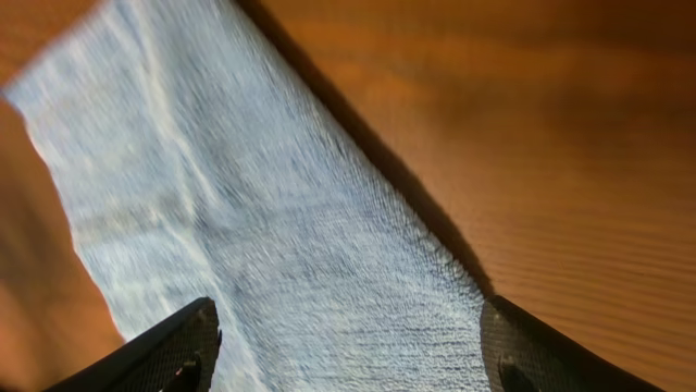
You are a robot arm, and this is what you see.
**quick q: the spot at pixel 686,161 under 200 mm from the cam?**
Yes

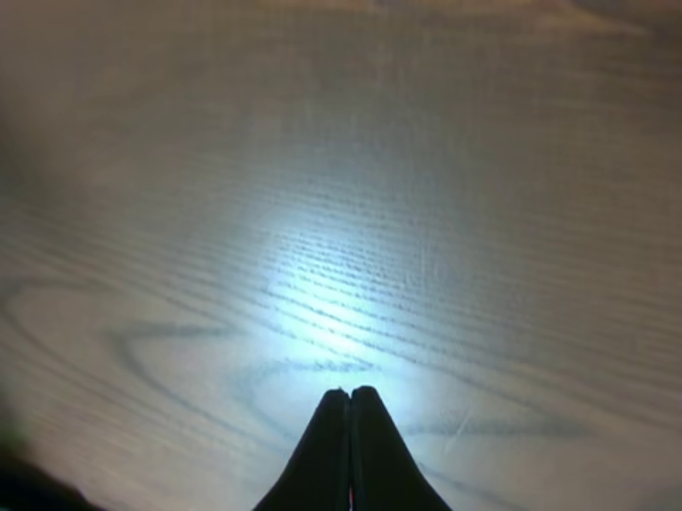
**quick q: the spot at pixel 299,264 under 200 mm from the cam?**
No

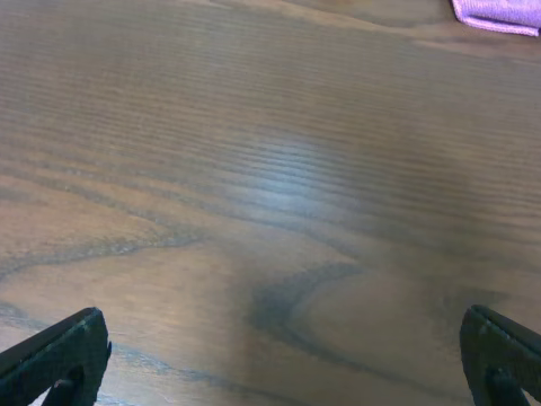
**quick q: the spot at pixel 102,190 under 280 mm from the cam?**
Yes

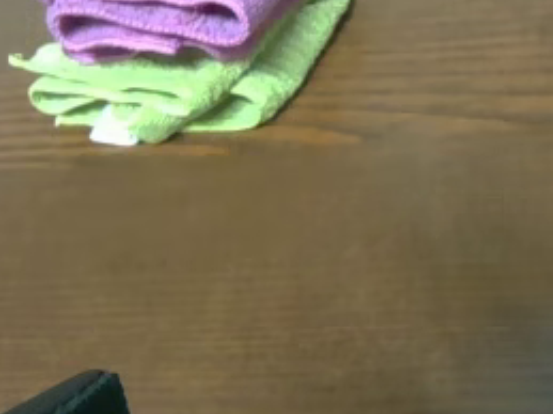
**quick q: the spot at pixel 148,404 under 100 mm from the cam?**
No

